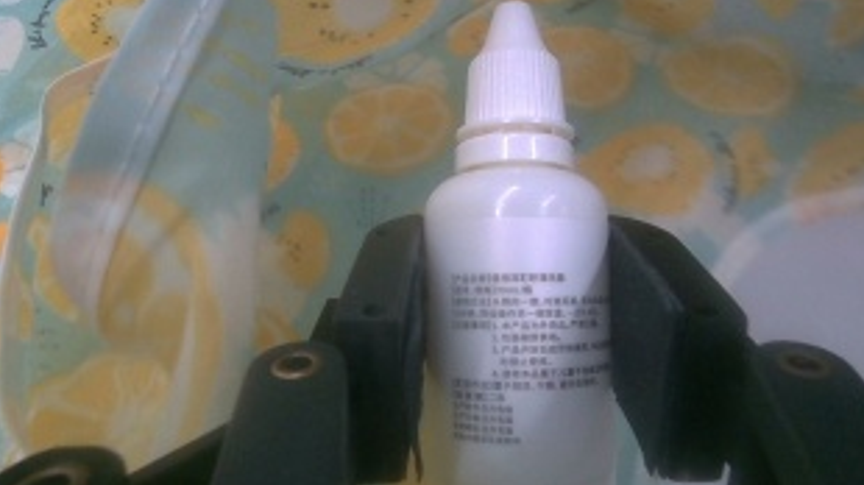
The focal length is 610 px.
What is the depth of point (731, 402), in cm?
6.6
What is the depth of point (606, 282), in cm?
8.3
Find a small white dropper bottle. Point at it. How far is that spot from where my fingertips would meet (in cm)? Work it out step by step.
Where the fingertips would meet: pixel (512, 263), depth: about 11.2 cm
Small white dropper bottle: pixel (519, 452), depth: about 7.2 cm
Forward = object depth - fingertip depth = 7.2 - 11.2 = -4.0 cm
Right of the fingertips: about -0.3 cm
Down from the fingertips: about 2.0 cm
Distance = sqrt(forward^2 + right^2 + down^2) = sqrt((-4.0)^2 + (-0.3)^2 + 2.0^2) = 4.5 cm
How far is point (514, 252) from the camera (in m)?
0.077
